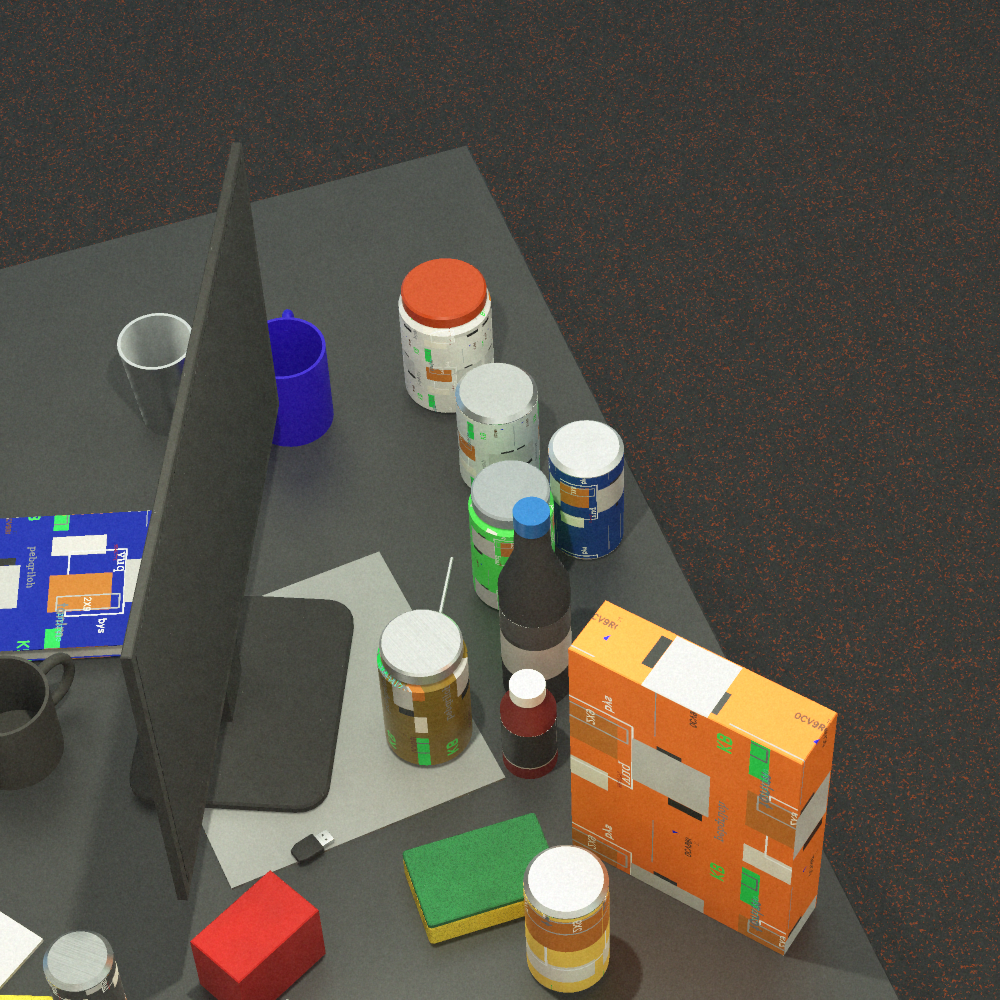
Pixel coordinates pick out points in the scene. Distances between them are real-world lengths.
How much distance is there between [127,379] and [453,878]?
26.08 inches

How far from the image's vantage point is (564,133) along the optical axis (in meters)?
4.145

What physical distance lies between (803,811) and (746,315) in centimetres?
195.5

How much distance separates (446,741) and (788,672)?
1.306m

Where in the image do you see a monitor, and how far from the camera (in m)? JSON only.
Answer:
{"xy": [205, 579], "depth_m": 2.091}

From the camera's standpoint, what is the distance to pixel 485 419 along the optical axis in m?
2.379

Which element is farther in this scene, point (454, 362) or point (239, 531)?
point (454, 362)

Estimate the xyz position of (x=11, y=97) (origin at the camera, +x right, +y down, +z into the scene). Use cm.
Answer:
(-77.0, -63.5, 423.9)

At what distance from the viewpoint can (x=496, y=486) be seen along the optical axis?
90.52 inches

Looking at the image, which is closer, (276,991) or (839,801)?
(276,991)

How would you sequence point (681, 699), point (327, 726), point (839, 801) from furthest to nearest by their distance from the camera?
point (839, 801), point (327, 726), point (681, 699)

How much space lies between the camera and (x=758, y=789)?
6.549ft

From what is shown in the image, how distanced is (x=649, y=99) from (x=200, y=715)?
7.496 feet

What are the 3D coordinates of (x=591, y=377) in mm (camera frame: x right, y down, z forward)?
(130, -174, 3821)

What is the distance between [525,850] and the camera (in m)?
2.184

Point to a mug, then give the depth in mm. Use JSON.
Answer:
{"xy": [300, 381], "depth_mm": 2445}

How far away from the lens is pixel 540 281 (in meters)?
3.945

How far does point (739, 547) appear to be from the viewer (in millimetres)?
3617

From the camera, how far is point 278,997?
214.1 cm
